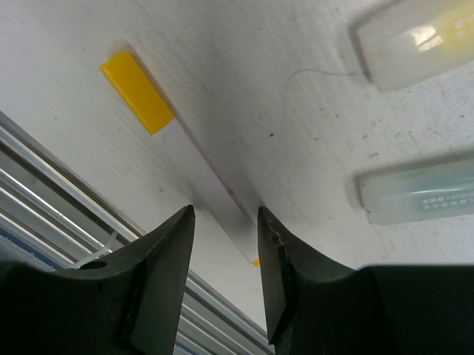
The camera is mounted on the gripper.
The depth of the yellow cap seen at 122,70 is 0.11m.
